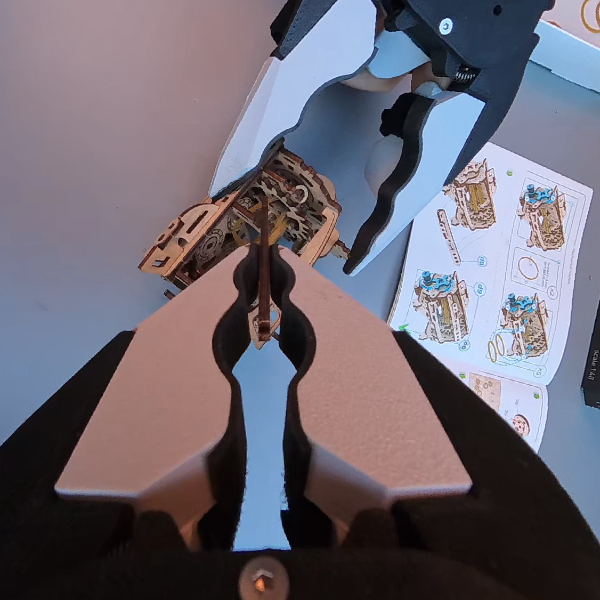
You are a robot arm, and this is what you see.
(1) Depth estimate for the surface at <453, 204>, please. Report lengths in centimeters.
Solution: about 30.2 centimeters
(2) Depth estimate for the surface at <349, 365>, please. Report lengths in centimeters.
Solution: about 8.8 centimeters
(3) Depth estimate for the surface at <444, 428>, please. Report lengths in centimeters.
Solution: about 7.6 centimeters
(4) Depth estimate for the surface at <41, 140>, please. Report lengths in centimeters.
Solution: about 22.0 centimeters
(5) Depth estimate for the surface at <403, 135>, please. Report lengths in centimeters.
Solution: about 21.0 centimeters
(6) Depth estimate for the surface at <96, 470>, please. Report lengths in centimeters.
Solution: about 6.6 centimeters
